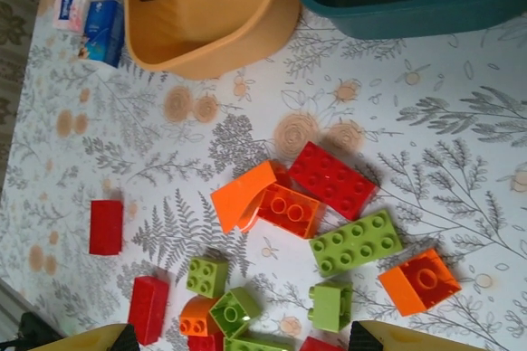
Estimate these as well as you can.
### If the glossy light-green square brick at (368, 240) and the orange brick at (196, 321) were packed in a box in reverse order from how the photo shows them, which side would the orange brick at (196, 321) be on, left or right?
right

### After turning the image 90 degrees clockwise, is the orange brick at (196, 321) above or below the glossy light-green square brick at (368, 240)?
above

